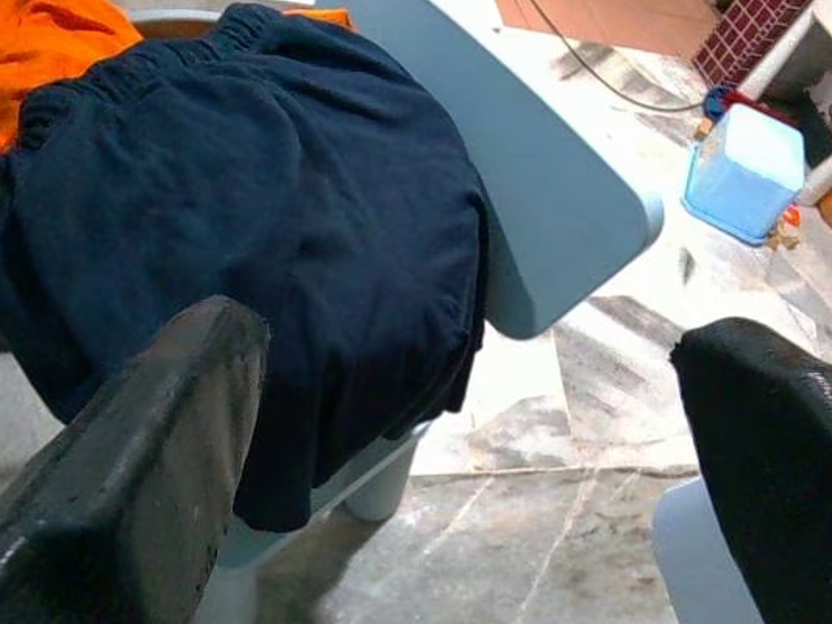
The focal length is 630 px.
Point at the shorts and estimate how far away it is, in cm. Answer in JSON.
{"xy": [255, 216], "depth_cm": 34.4}
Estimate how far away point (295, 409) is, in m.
0.350
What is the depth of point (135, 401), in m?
0.066
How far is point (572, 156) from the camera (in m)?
0.466
